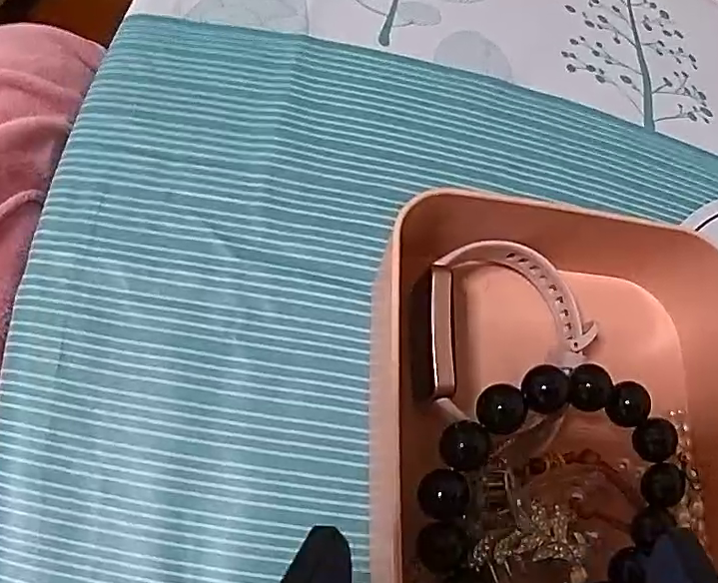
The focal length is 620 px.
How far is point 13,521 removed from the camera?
171 mm

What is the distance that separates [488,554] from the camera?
0.547 ft

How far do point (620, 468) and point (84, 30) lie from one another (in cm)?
118.0

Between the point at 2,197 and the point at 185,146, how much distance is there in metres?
0.240

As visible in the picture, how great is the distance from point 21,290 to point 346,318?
120 mm

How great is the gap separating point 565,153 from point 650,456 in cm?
13.3

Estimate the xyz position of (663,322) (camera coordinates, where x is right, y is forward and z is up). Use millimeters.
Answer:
(119, 222, -10)

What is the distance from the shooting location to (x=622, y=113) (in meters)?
0.260

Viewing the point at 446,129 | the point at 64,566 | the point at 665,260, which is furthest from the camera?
the point at 446,129

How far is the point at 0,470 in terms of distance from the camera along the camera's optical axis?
17.6 cm

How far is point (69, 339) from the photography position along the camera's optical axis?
194 millimetres

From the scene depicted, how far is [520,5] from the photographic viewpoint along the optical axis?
0.275 meters

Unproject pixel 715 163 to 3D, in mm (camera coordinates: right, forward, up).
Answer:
(169, 260, 69)

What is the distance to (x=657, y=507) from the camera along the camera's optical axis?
6.71 inches

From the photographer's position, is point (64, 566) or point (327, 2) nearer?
point (64, 566)

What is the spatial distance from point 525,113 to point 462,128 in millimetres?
31

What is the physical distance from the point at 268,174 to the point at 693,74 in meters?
0.227

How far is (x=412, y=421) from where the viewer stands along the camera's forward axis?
18.2cm

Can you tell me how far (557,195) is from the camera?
0.238m

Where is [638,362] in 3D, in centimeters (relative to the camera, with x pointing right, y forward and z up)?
(10.5, 21.5, -2.6)

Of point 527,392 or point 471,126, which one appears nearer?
point 527,392

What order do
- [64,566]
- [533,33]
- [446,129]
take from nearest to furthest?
[64,566] < [446,129] < [533,33]

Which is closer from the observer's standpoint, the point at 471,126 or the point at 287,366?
the point at 287,366
